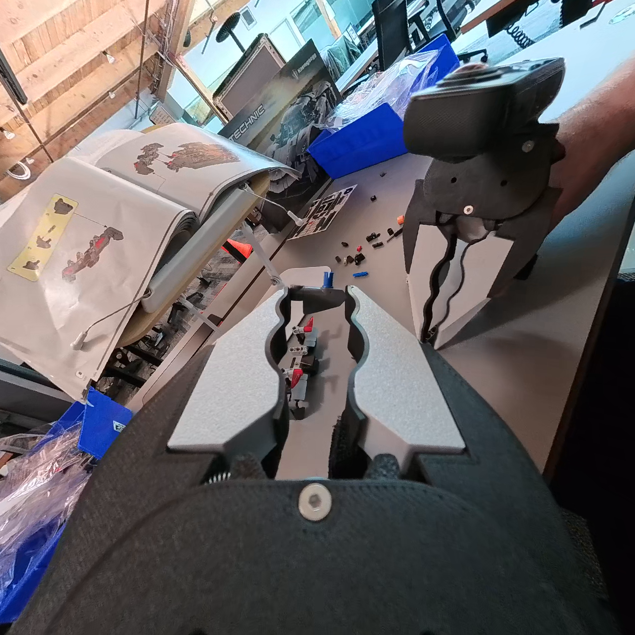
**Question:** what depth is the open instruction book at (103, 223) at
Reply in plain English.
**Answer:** The open instruction book at (103, 223) lies at roughly 0.308 metres from the camera.

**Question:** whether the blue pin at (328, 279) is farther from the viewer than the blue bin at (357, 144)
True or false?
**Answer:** False.

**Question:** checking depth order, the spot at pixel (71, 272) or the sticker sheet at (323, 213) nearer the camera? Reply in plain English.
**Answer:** Comparing the spot at pixel (71, 272) and the sticker sheet at (323, 213), the smaller distance from the camera belongs to the spot at pixel (71, 272).

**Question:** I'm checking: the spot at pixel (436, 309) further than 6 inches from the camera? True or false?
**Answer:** True.

